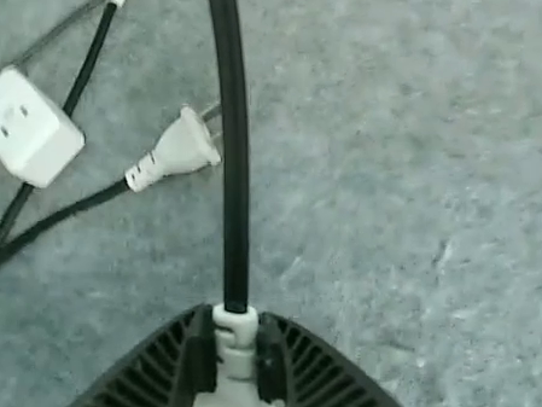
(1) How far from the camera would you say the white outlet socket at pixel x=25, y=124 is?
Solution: It's 22.9 centimeters away.
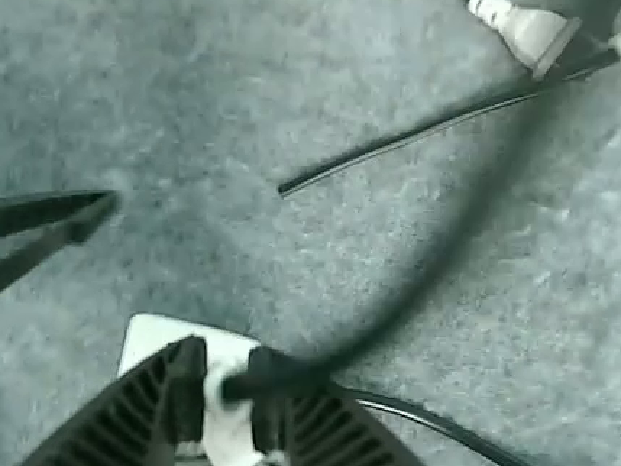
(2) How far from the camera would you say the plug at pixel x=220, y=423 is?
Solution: It's 12.1 centimeters away.
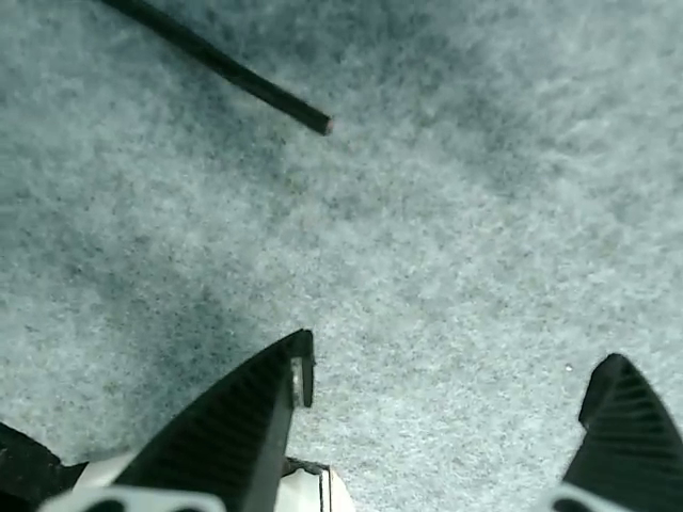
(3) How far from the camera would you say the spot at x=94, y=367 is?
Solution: It's 17.8 centimeters away.
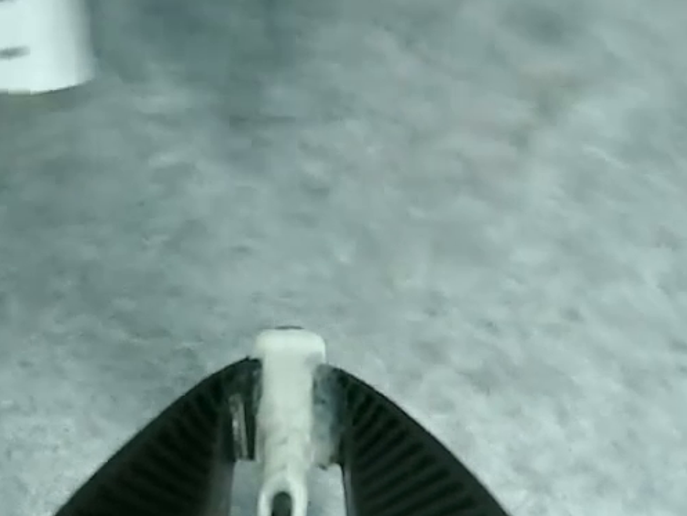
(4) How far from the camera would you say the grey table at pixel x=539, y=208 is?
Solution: It's 17.6 centimeters away.
